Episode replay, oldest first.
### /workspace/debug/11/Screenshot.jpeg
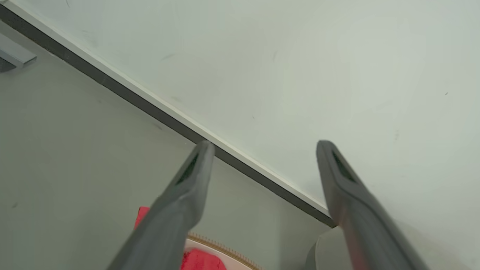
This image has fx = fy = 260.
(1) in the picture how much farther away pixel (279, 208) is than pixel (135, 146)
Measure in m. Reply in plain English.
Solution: by 0.206 meters
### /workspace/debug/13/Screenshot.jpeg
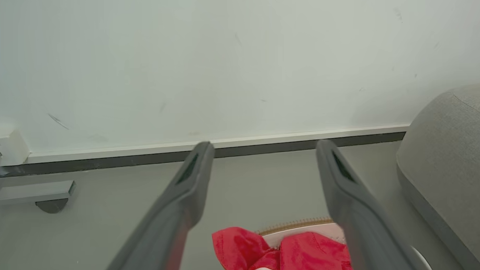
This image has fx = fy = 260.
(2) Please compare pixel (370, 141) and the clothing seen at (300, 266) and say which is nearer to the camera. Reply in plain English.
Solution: I'd say the clothing seen at (300, 266).
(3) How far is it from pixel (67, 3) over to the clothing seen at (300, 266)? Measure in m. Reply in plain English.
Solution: Approximately 0.681 meters.
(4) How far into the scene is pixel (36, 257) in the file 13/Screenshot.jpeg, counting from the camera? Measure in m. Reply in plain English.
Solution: Around 0.578 meters.
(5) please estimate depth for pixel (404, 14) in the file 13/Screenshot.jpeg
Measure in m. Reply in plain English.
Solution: Roughly 0.635 meters from the viewpoint.
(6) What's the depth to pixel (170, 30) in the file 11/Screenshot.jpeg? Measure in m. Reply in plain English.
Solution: 0.628 meters.
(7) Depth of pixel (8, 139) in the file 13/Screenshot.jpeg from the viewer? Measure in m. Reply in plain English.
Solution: About 0.660 meters.
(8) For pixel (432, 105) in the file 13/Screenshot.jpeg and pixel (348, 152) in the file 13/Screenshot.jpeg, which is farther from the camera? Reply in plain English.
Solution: That's pixel (348, 152) in the file 13/Screenshot.jpeg.
